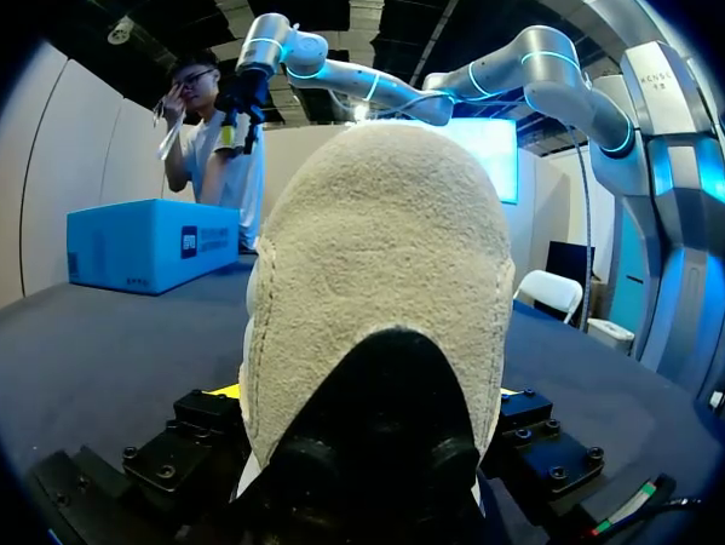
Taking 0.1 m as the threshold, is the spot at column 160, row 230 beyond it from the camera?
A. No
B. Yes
B.

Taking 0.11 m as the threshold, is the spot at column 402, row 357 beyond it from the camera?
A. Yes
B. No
B.

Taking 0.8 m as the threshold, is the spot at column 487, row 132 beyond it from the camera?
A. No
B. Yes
B.

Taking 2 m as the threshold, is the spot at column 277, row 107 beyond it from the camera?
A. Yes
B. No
A.

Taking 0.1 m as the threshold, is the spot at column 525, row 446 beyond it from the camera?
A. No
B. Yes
A.

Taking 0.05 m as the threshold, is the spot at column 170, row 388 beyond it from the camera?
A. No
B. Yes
B.

